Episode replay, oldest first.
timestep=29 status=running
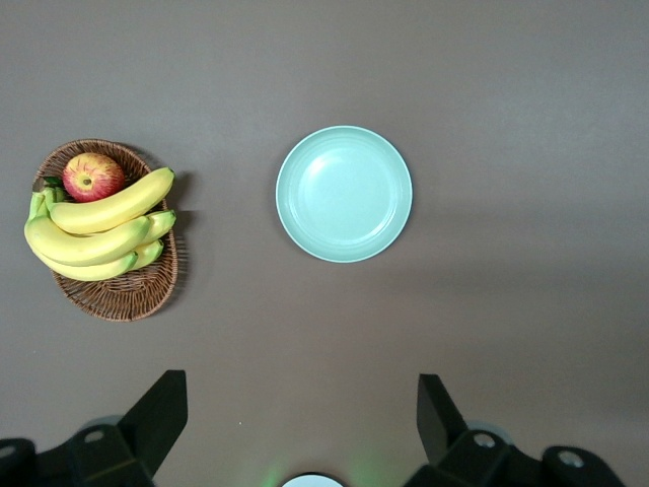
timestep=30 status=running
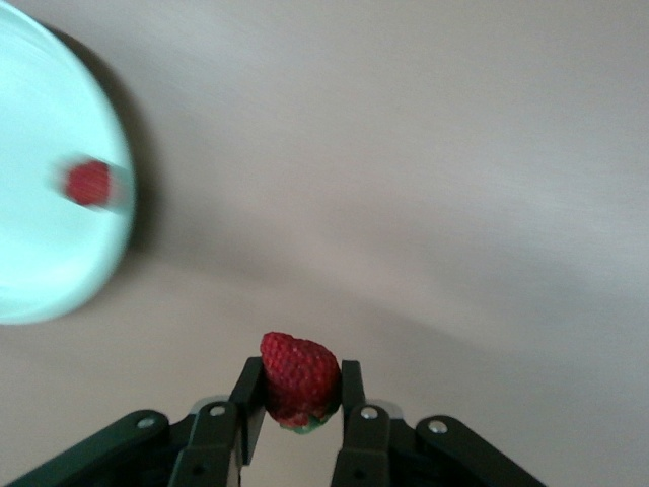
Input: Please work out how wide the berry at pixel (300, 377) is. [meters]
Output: 0.03
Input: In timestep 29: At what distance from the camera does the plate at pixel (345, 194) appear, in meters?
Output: 0.59
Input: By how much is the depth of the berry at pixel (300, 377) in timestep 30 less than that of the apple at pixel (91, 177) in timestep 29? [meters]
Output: 0.40
